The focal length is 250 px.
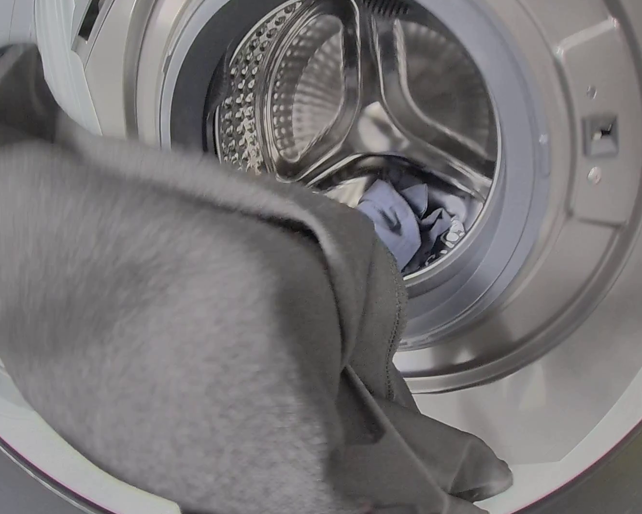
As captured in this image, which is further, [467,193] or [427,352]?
[467,193]

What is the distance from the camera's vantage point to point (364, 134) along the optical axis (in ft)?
1.294

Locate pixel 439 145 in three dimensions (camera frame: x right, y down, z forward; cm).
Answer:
(19.5, -17.4, 35.9)

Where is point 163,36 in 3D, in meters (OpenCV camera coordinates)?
(-0.145, -0.196, 0.146)

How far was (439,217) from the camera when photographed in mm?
414

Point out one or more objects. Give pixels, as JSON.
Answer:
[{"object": "garment", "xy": [161, 327]}]

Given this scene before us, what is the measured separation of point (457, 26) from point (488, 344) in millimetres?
215

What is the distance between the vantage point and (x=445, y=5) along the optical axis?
75mm

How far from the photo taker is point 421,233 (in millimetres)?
377

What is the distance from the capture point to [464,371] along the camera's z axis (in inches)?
8.00

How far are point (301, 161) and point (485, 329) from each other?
0.446m

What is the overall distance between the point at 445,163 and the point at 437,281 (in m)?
0.249

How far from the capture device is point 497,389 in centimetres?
19.5

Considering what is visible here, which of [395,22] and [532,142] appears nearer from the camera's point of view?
[532,142]

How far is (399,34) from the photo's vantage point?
29.1cm

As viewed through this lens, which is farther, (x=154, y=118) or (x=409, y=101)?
(x=409, y=101)

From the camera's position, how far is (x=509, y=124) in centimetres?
9.7

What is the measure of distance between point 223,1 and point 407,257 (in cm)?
29.2
